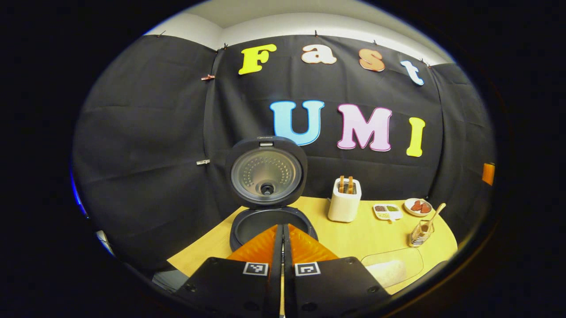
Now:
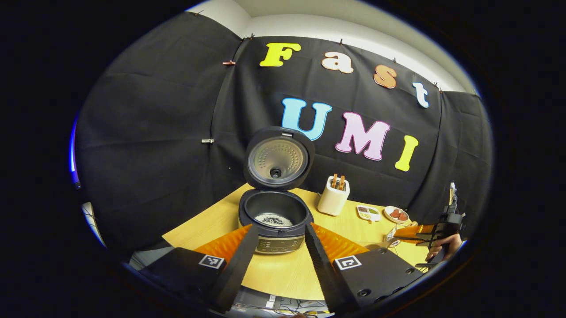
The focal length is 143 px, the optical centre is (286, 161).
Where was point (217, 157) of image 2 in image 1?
[216, 178]
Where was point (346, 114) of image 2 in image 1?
[341, 107]
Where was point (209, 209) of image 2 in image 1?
[211, 232]
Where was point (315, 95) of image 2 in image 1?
[303, 93]
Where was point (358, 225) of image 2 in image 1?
[377, 228]
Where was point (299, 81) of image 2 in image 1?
[283, 82]
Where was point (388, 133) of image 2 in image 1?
[391, 119]
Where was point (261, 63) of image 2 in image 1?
[240, 72]
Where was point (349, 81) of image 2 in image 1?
[336, 71]
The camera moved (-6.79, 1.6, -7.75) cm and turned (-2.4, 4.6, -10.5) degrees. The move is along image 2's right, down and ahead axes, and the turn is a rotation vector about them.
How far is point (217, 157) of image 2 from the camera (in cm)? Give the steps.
Match in image 1: (216, 178)
Lens distortion: too large to triangulate
Depth ≈ 100.9 cm
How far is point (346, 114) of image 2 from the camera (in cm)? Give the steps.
Match in image 1: (341, 107)
Lens distortion: too large to triangulate
Depth ≈ 83.7 cm
